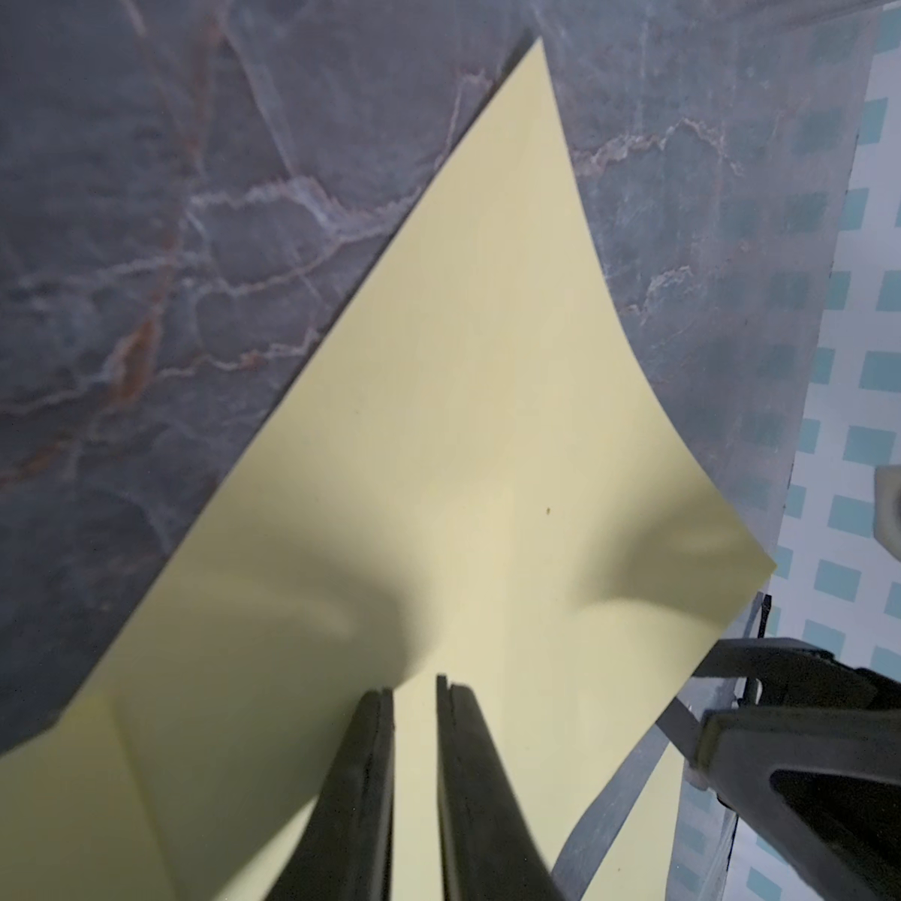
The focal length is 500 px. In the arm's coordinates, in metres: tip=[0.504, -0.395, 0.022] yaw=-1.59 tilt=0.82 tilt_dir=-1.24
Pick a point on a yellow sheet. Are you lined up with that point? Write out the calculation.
Yellow sheet: pixel (468, 514)
Spot straight below the gripper: (392, 713)
Gap right in the image ~ 0.020 m
Gap up in the image ~ 0.033 m
Image right, in the arm's axes = (cos(yaw), sin(yaw)) = (cos(-1.59), sin(-1.59)) = (-0.019, -1.000)
Image up, in the arm's axes = (-sin(yaw), cos(yaw)) = (1.000, -0.019)
Move = gap right * image right + gap up * image up = 0.020 * (-0.019, -1.000) + 0.033 * (1.000, -0.019) = (0.033, -0.021) m
New position = tip + move = (0.504, -0.395) + (0.033, -0.021) = (0.537, -0.416) m
Distance to move = sqrt(0.033**2 + (-0.021)**2) = 0.039 m
Lined up (within 0.02 m)? 0.039 >= 0.02, so no
